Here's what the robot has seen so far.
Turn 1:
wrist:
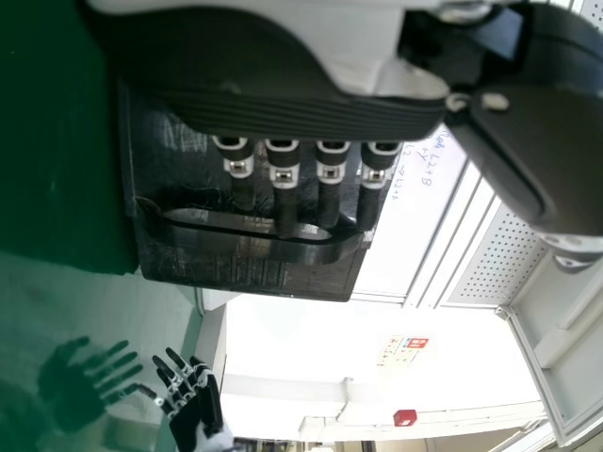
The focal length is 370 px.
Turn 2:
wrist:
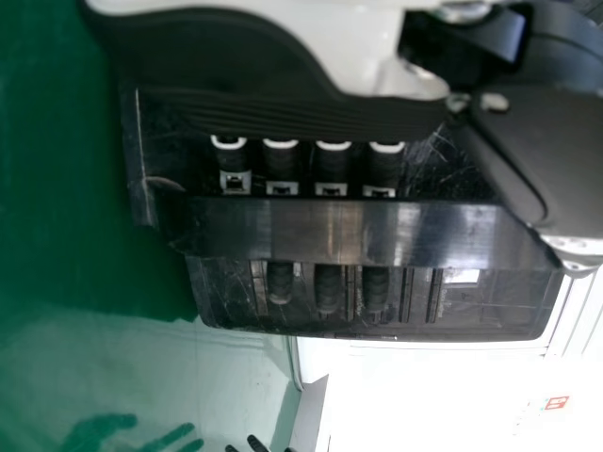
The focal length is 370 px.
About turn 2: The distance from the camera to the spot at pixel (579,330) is 63 cm.
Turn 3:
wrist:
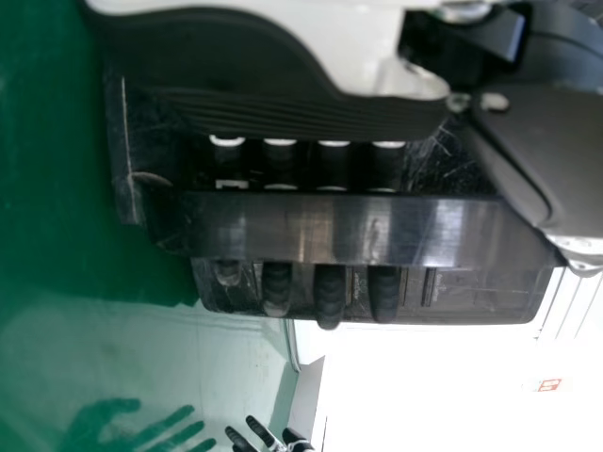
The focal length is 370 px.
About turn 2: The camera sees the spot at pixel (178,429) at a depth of 24 cm.
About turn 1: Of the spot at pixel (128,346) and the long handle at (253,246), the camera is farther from the spot at pixel (128,346).
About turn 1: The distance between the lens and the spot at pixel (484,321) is 114 cm.
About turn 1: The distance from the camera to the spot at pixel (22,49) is 16 cm.
